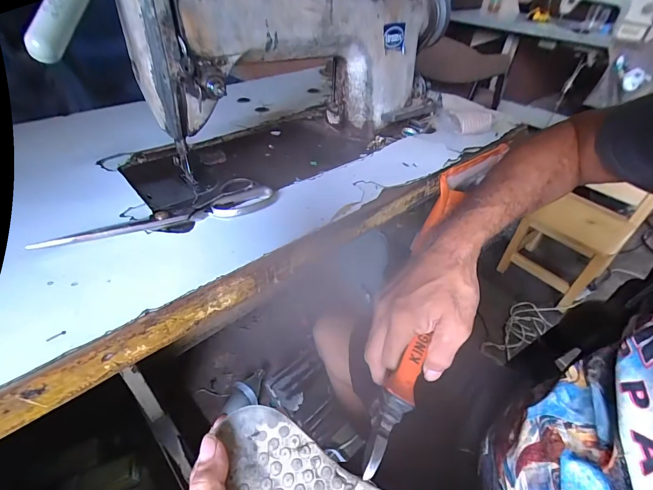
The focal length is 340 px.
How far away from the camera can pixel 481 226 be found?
12.58 inches

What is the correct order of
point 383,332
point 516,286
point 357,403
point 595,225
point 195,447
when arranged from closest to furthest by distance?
1. point 383,332
2. point 357,403
3. point 195,447
4. point 595,225
5. point 516,286

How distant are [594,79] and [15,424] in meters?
2.55

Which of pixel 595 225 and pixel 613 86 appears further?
pixel 613 86

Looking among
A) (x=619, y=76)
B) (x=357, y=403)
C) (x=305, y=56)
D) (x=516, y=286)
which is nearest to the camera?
(x=305, y=56)

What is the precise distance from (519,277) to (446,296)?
123.8 centimetres

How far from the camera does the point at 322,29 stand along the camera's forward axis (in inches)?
16.96

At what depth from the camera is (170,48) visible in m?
0.33

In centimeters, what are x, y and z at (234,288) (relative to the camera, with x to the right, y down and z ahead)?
(-9.1, 4.3, 33.7)

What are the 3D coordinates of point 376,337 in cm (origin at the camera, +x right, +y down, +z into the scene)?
(4.7, 8.7, 32.2)

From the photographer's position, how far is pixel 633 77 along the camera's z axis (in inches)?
63.17

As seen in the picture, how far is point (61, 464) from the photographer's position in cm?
79.3

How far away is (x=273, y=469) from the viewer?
0.25 meters

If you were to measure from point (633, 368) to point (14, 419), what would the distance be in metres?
0.45

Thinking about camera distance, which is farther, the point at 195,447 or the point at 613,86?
the point at 613,86

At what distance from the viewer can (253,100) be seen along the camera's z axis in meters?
0.72

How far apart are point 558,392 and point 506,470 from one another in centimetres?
8.4

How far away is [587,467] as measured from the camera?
24.6cm

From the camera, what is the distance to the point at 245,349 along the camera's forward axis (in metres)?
1.13

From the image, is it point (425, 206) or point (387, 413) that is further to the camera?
point (425, 206)

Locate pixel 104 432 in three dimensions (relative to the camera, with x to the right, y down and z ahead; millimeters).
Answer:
(-580, 490, 892)

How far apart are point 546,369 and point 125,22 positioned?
64.5cm

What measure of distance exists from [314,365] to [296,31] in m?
0.84
